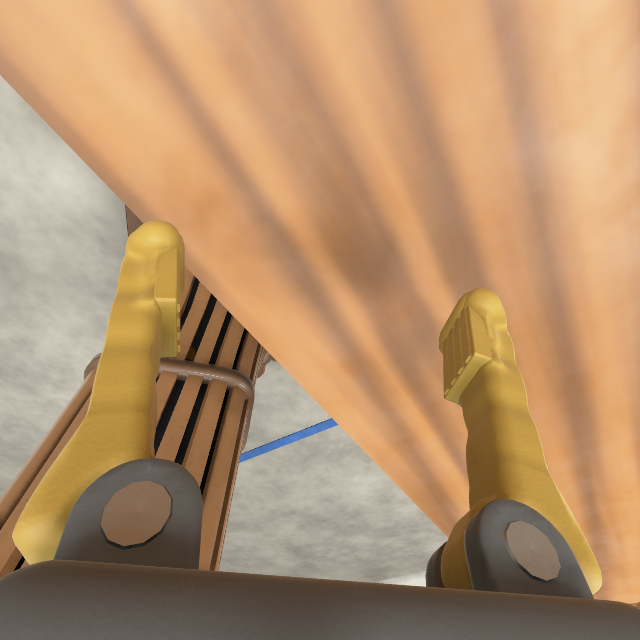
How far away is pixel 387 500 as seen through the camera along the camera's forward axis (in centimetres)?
191.3

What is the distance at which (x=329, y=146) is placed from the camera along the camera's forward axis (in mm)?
135

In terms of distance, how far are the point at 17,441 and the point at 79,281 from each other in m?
1.017

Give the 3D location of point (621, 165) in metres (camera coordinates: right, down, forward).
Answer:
(0.119, -0.061, 0.140)

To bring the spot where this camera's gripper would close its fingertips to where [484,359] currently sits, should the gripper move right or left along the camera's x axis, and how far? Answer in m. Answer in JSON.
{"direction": "right", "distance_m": 0.047}

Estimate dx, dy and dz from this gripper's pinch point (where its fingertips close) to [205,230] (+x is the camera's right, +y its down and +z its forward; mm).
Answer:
(-52, -27, 20)

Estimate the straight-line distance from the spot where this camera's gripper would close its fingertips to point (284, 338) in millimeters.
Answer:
65

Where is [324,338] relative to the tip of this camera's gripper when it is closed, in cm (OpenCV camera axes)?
(0.1, 2.2, 5.8)

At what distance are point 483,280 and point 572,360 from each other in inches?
3.38

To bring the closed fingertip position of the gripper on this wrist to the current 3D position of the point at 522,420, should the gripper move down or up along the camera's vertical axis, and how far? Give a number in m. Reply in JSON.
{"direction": "down", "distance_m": 0.038}

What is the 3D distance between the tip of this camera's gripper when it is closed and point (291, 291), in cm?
4.3

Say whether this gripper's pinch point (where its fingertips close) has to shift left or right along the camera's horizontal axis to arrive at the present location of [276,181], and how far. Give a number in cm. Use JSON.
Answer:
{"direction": "left", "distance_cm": 1.9}

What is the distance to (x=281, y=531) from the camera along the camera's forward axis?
2.137m

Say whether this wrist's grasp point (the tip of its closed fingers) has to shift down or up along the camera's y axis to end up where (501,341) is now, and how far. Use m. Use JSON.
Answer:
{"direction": "down", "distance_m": 0.019}

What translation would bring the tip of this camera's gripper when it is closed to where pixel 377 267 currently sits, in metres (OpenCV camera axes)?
(0.026, -0.012, 0.032)

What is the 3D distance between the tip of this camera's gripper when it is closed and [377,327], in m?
0.063

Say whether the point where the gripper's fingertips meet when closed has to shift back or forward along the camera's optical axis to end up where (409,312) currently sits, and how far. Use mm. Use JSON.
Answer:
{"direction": "forward", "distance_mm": 48}

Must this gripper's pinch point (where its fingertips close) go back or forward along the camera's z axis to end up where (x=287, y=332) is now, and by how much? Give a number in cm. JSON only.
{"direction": "forward", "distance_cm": 5.5}

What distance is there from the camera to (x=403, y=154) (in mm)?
137
